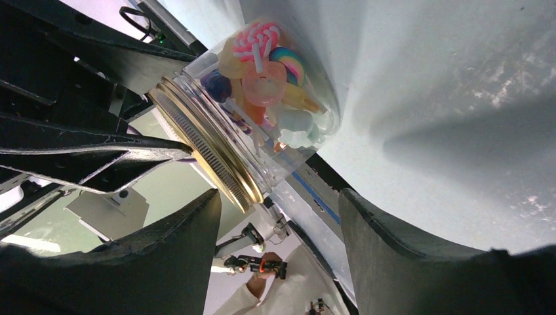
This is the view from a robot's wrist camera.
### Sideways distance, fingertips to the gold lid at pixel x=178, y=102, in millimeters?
left 42 mm

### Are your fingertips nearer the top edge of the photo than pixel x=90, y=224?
yes

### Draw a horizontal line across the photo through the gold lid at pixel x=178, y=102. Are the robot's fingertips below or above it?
below

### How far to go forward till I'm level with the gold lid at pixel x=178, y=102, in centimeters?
1.4 cm

